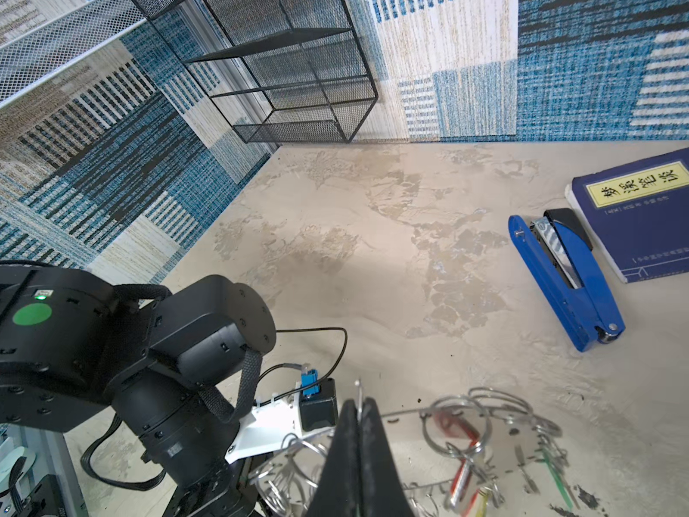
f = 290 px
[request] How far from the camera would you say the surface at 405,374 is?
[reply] 32.0 centimetres
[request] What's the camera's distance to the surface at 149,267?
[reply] 70.2 centimetres
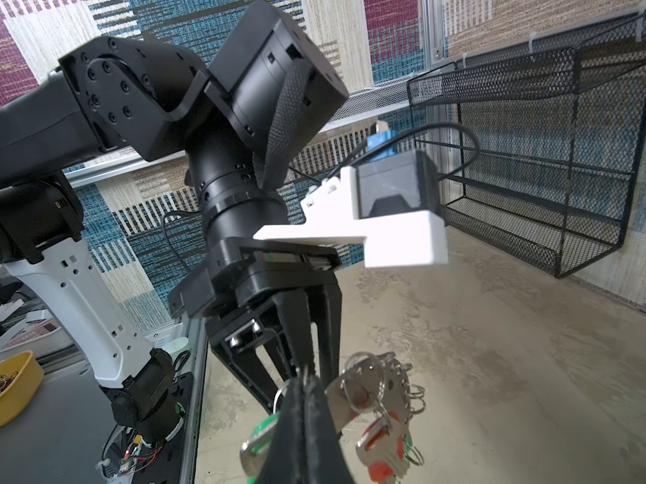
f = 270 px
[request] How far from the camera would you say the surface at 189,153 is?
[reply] 18.8 centimetres
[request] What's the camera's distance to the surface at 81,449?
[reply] 45.0 centimetres
